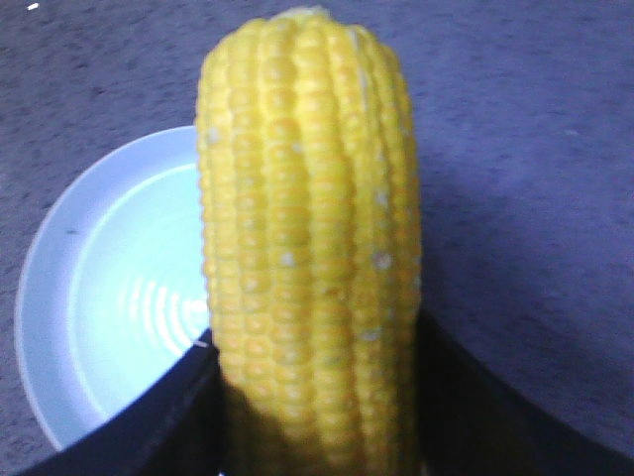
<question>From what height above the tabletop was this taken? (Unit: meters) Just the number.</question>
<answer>0.244</answer>
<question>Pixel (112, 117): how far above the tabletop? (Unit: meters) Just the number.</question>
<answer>0.000</answer>
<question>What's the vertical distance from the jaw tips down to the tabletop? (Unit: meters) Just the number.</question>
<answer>0.123</answer>
